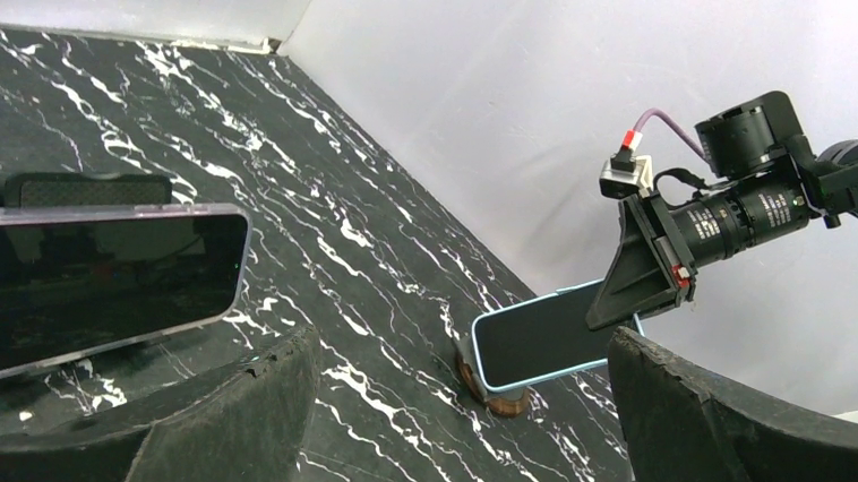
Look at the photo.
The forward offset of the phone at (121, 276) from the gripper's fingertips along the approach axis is 0.071 m.
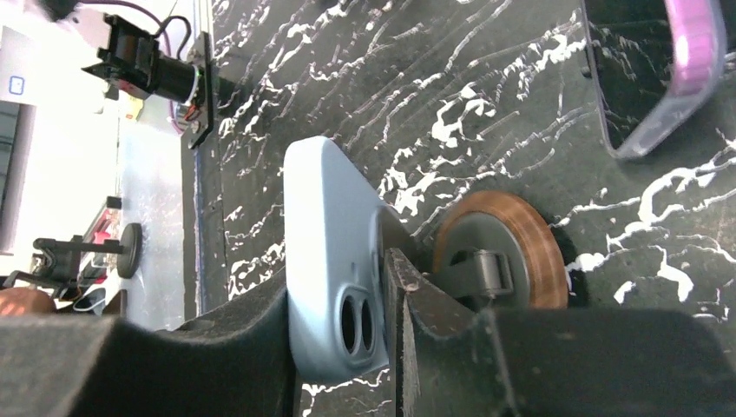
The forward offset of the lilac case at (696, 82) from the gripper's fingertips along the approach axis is 0.009 m.
